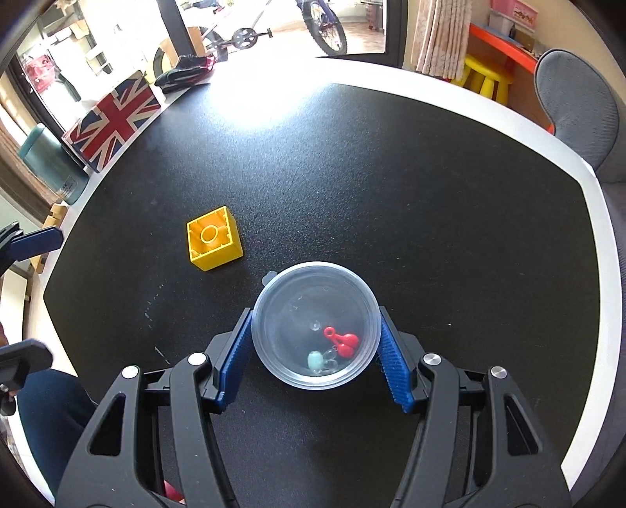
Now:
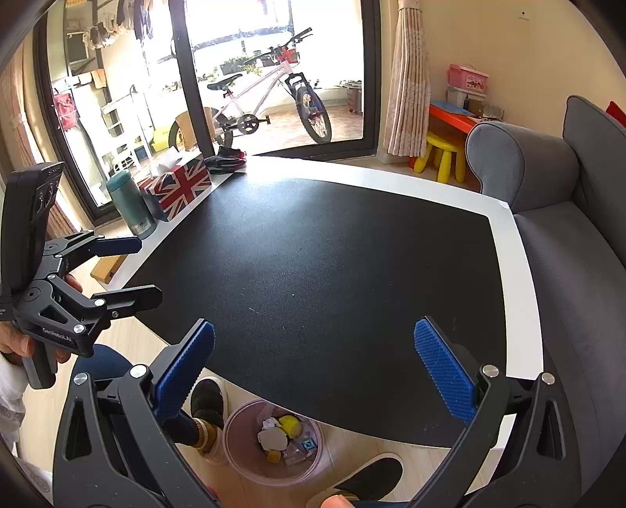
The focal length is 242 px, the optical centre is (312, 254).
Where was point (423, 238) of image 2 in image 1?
[510, 208]
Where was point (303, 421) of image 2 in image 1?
hidden
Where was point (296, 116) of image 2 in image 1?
[306, 32]
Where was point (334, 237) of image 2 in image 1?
[334, 186]
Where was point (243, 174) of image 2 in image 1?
[206, 85]
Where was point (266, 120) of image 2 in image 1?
[267, 33]
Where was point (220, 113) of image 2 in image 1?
[210, 31]
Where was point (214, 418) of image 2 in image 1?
hidden
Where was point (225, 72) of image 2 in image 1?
out of view
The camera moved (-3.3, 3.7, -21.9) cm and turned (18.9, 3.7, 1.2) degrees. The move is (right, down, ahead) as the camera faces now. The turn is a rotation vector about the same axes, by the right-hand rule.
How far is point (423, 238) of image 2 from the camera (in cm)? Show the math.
Match in image 1: (510, 208)
Lens distortion: too large to triangulate
Estimated depth ≈ 38.5 cm
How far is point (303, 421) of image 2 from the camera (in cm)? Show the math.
Match in image 1: hidden, so can't triangulate
Estimated depth ≈ 54.9 cm
